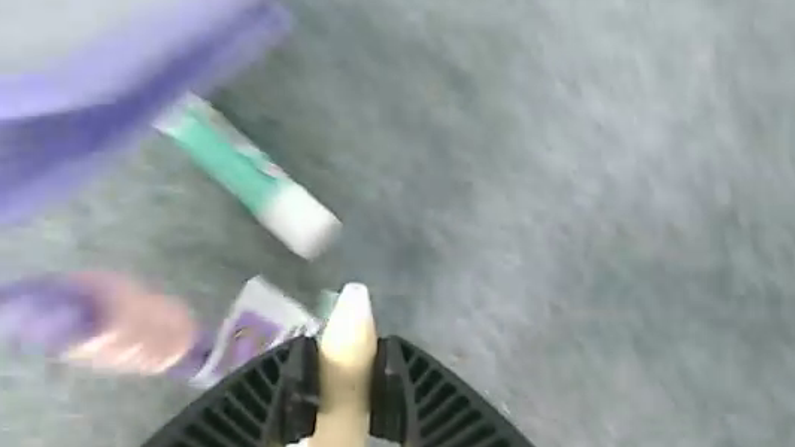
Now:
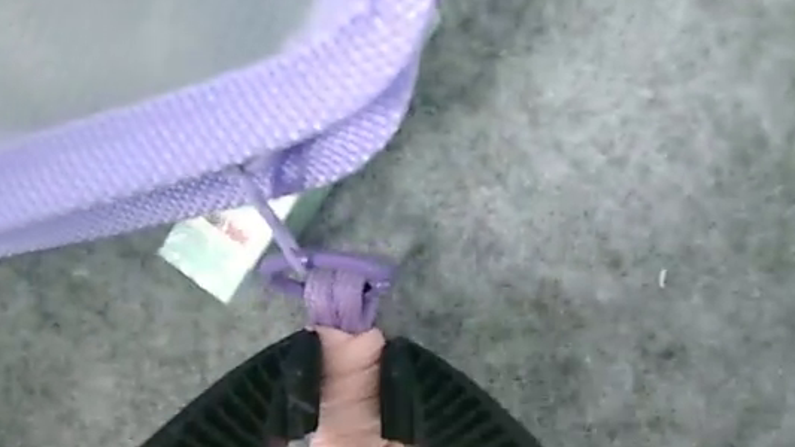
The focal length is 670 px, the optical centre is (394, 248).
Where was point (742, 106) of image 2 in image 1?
[513, 317]
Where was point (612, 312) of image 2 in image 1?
hidden
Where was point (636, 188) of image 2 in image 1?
[476, 370]
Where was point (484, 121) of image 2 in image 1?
hidden
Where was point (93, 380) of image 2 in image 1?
out of view
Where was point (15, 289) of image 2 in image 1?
out of view
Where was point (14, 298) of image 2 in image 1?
out of view
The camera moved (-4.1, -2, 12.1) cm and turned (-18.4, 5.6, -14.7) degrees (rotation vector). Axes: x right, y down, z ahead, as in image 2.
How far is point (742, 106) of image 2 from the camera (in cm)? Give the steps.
Match in image 1: (513, 317)
Lens distortion: small
Corrected for the turn = (513, 317) rotated by (18.4, -5.6, 14.7) degrees = (454, 122)
Disparity in x = 454 - 742 = -288 px
Pixels from centre = 454 - 394 = 60 px
Depth = (focal length * move right - pixels from centre * move ahead) / disparity = (670 * (-4.1) - 60 * 12.1) / (-288) = (-2747 - 726) / (-288) = -3473 / (-288) = 12.1 cm
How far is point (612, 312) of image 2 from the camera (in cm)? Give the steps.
Match in image 1: hidden, so can't triangulate
Depth ≈ 12.7 cm
